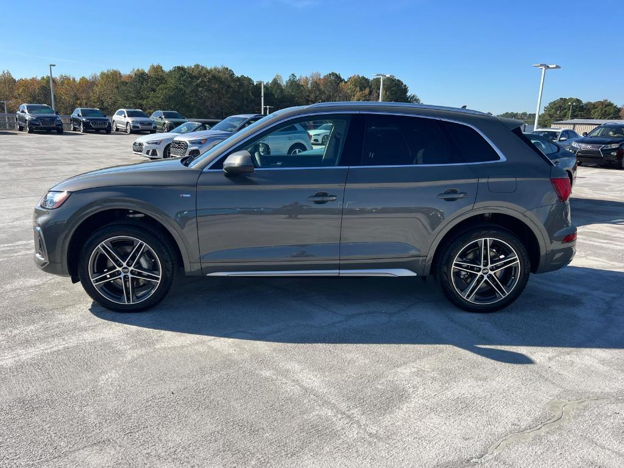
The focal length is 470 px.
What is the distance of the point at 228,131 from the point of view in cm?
1404

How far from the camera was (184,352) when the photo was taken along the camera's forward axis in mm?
3525

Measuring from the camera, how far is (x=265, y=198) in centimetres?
396

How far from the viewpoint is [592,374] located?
335cm

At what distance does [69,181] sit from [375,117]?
2802 mm

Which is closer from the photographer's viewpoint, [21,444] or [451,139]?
[21,444]

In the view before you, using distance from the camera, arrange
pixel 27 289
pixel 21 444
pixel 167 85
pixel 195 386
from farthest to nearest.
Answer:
1. pixel 167 85
2. pixel 27 289
3. pixel 195 386
4. pixel 21 444

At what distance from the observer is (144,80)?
215 feet

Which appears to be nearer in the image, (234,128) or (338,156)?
(338,156)

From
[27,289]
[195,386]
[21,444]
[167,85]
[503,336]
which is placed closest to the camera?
[21,444]

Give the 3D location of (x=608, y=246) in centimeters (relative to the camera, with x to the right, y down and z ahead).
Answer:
(441, 19, 697)

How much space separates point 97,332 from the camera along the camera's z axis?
12.6 feet

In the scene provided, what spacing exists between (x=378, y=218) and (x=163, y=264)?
1.91 meters

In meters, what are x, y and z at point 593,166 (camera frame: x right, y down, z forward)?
(12.59, -3.04, 20.97)

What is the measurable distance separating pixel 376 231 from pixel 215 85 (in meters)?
71.8

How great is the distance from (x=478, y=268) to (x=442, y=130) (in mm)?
1299

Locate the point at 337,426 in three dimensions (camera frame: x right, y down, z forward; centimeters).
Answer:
(15, 111, 271)

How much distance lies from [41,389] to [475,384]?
2859 millimetres

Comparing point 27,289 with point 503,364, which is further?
point 27,289

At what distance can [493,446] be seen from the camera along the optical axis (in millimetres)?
2570

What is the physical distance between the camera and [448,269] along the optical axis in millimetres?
4266

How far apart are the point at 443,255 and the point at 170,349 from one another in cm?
247

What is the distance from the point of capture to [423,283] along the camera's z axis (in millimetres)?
5203
